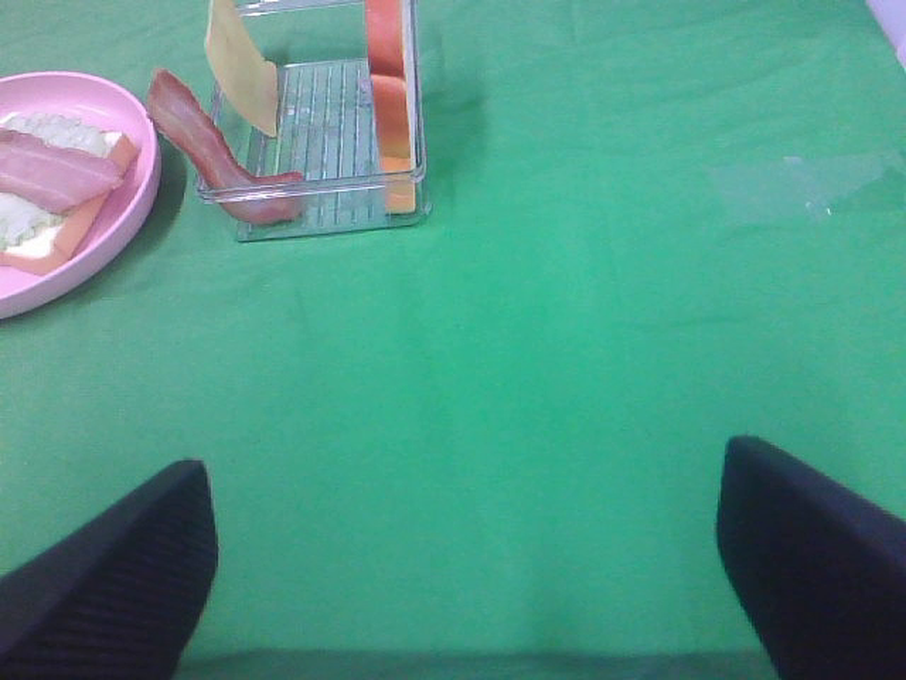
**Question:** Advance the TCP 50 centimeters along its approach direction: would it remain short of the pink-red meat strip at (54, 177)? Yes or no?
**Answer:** no

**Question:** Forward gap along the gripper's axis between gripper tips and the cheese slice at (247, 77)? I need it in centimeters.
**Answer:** 41.7 centimeters

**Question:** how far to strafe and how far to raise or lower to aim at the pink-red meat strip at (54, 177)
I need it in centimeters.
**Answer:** left by 23.7 centimeters; up by 0.1 centimeters

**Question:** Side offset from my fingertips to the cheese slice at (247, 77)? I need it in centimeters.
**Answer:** left by 13.5 centimeters

